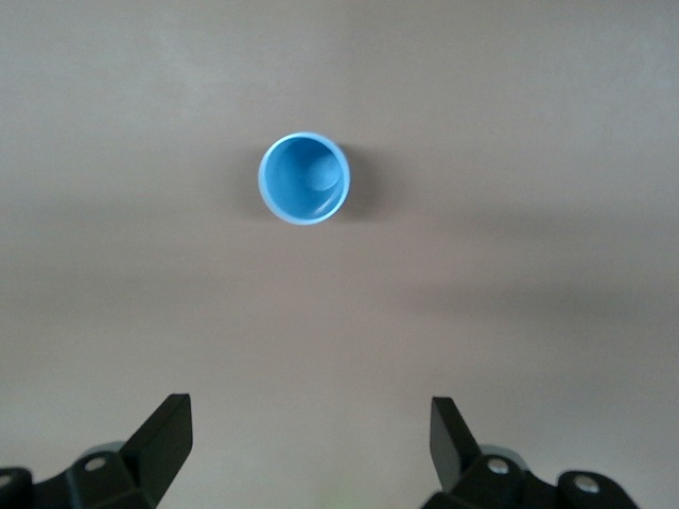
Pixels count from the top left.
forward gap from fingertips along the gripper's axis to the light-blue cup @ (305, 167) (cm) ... 31
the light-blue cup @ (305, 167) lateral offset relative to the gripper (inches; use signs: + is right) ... -1
